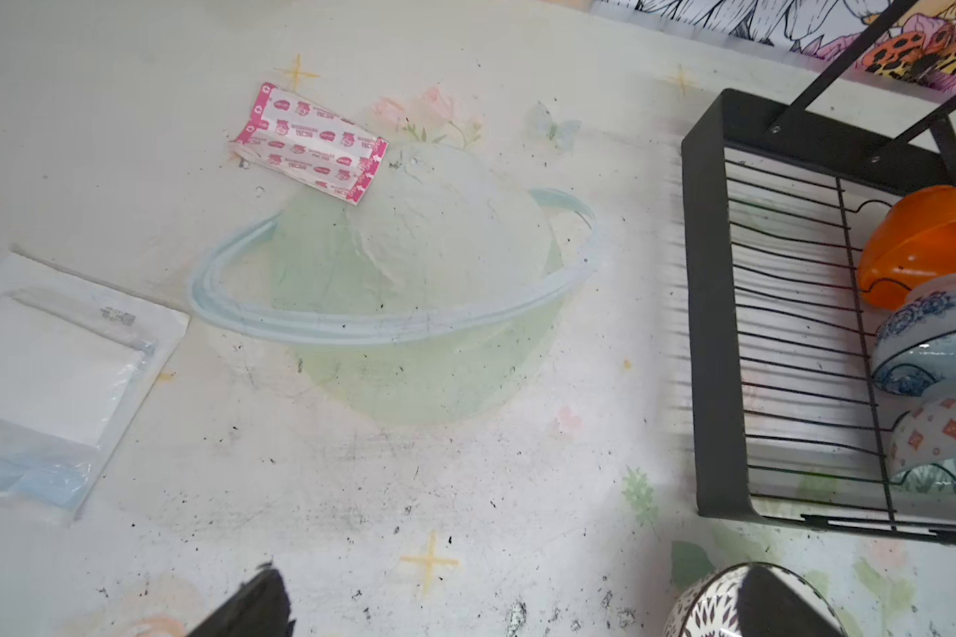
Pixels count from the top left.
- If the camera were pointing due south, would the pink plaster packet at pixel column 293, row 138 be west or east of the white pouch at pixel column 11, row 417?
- west
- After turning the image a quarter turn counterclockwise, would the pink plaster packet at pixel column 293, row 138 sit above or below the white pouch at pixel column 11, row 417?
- above
